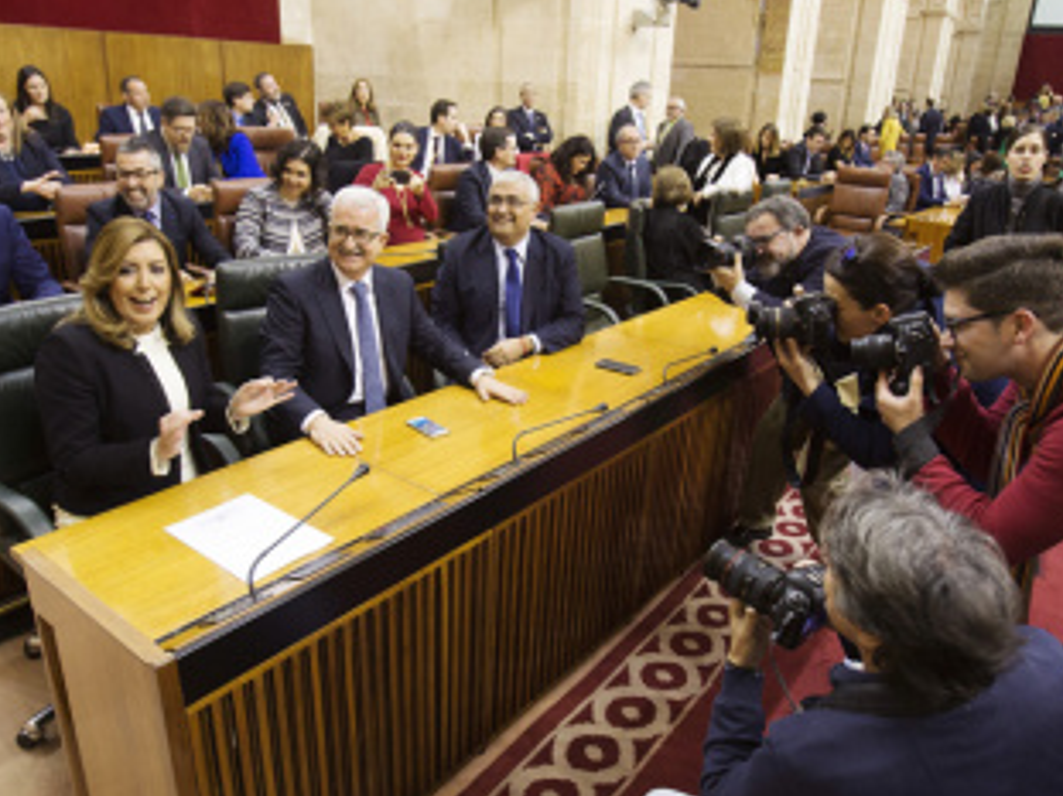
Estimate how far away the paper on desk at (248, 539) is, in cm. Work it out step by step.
Endpoints: (165, 528), (332, 539)
Physical size: about 34.9 cm
Size in pixels = sqrt((332 - 165)^2 + (539 - 528)^2) = 167 px
Focal length: about 810 px
Distance = focal length * physical size / size in pixels = 810 * 34.9 / 167 = 169.3 cm
